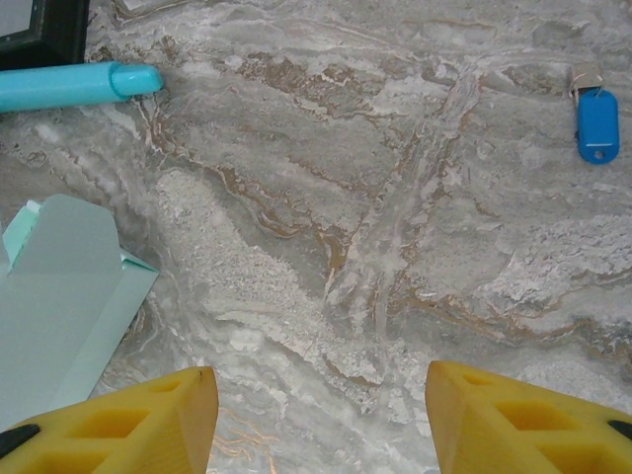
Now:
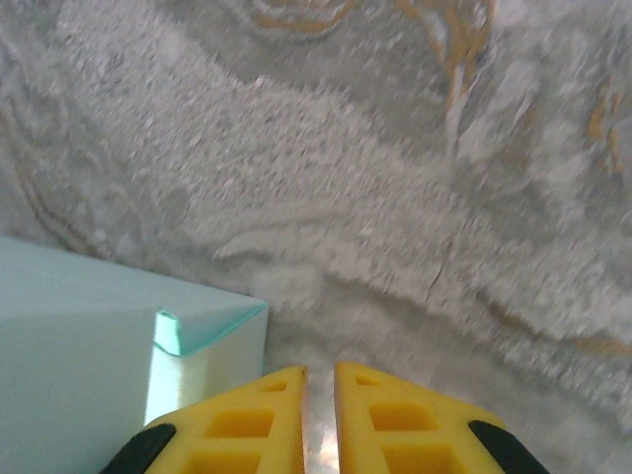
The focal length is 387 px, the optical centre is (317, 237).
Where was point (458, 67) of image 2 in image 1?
[333, 268]
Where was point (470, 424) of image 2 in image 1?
on the gripper
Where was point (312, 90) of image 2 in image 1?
[277, 258]
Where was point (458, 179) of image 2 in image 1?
[325, 309]
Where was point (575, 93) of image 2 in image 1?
[367, 289]
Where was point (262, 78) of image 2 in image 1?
[257, 246]
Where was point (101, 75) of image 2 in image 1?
[176, 216]
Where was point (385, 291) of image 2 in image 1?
[289, 348]
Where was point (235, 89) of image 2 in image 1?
[244, 246]
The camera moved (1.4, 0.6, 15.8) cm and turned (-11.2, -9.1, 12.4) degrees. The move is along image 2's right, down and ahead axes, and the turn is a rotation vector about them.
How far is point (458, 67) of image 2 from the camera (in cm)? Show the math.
Same point in image 1: (333, 268)
Lens distortion: small
Corrected for the turn = (333, 268) rotated by (11.2, 9.1, -12.4) degrees = (394, 181)
Parallax in y = 181 − 67 = 114 px
Pixels from centre = 181 − 237 = -56 px
Depth = (focal length × move down − pixels from centre × move ahead) / parallax = (387 × 0.6 − (-56) × 15.8) / 114 = (232.2 − (-884.8)) / 114 = 1117 / 114 = 9.8 cm
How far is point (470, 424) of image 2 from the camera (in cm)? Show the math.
Same point in image 1: it moves with the camera, so can't triangulate
Depth by eye ≈ 6.3 cm
